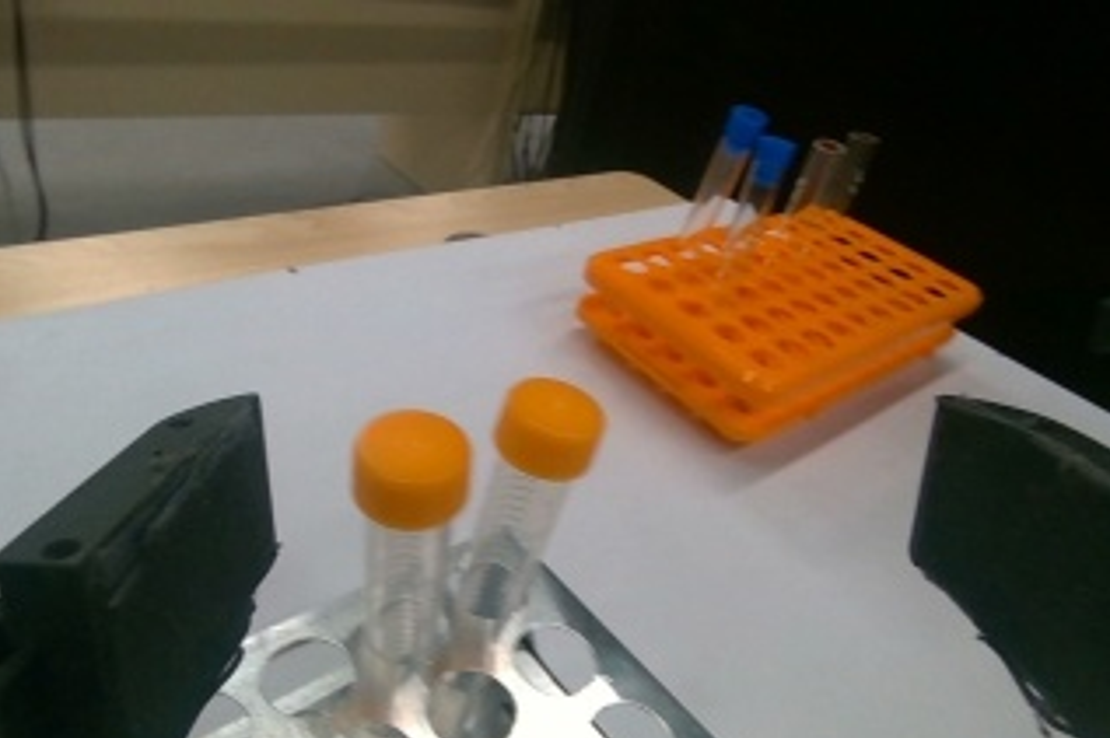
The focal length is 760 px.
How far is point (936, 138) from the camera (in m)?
1.029
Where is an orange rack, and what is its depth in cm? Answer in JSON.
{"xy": [758, 327], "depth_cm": 38.0}
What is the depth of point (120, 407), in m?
0.306
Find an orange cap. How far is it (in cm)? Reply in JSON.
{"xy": [414, 445], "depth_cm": 13.2}
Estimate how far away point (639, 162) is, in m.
1.481
